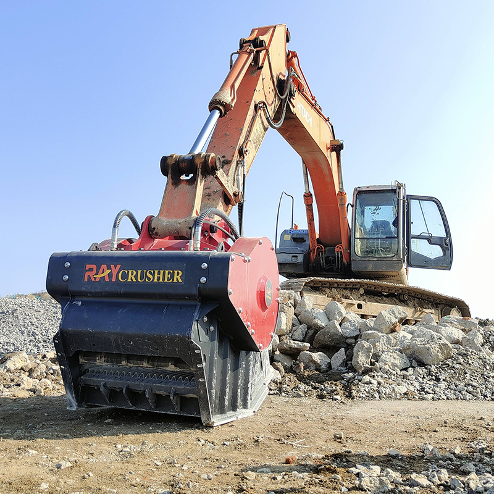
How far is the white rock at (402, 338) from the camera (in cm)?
560.5
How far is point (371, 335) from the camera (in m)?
5.520
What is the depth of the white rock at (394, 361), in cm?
520.3
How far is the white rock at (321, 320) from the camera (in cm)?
608.0
